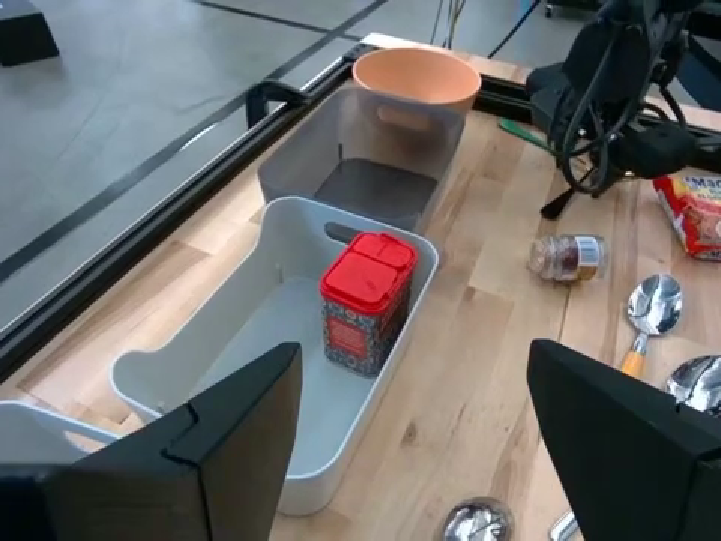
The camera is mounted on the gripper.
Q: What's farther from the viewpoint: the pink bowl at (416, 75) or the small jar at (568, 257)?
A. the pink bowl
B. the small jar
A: A. the pink bowl
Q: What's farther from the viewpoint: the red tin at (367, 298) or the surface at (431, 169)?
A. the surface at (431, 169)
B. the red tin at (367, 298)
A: A. the surface at (431, 169)
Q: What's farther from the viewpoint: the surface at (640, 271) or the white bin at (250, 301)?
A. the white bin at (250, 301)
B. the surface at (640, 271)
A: B. the surface at (640, 271)
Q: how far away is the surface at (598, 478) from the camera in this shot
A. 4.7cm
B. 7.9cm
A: B. 7.9cm
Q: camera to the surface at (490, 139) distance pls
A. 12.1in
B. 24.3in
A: B. 24.3in
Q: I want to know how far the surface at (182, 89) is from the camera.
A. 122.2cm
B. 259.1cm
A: B. 259.1cm
